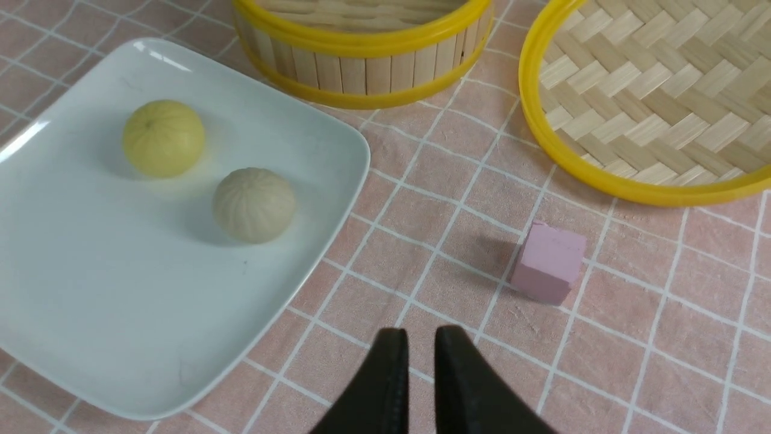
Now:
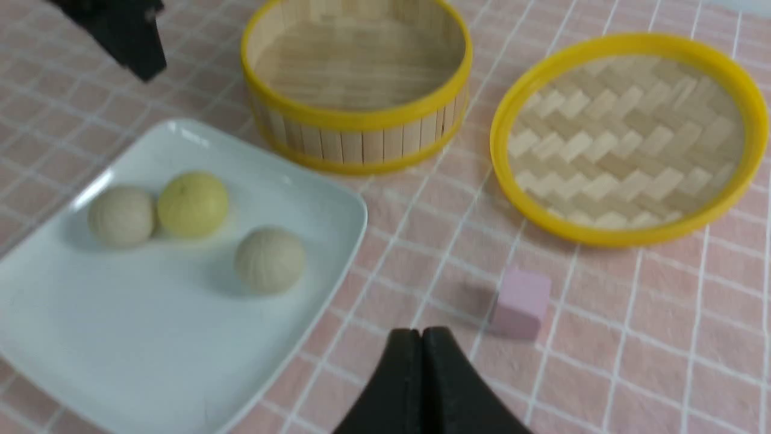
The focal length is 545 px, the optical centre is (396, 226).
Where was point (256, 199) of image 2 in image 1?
[240, 132]
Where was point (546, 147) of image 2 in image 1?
[584, 79]
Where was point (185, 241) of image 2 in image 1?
[158, 180]
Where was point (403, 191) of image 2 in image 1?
[412, 127]
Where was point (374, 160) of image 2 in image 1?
[380, 90]
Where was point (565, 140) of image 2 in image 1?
[608, 71]
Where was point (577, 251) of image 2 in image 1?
[614, 202]
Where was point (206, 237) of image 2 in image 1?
[181, 175]
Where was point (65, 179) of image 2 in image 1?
[20, 104]
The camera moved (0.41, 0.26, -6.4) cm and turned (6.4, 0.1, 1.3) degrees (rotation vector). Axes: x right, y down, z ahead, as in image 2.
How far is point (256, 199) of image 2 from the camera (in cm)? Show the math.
Same point in image 1: (240, 132)
Lens distortion: small
Without the rotation = (240, 132) rotated by (-6.4, -0.1, -1.3) degrees = (240, 197)
Shift in x = 240 − 256 = -16 px
Pixels from centre = 240 − 396 = -156 px
Depth = (focal length × move right − pixels from centre × move ahead) ÷ shift = (545 × 0.41 − (-156) × (-6.4)) ÷ (-16) = (223.45 − 998.4) ÷ (-16) = -774.95 ÷ (-16) = 48.4 cm
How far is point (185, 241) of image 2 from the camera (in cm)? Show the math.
Same point in image 1: (158, 180)
Lens distortion: small
Without the rotation = (158, 180) rotated by (-6.4, -0.1, -1.3) degrees = (157, 246)
Shift in x = 157 − 185 = -28 px
Pixels from centre = 157 − 396 = -239 px
Depth = (focal length × move right − pixels from centre × move ahead) ÷ shift = (545 × 0.41 − (-239) × (-6.4)) ÷ (-28) = (223.45 − 1529.6) ÷ (-28) = -1306.15 ÷ (-28) = 46.6 cm
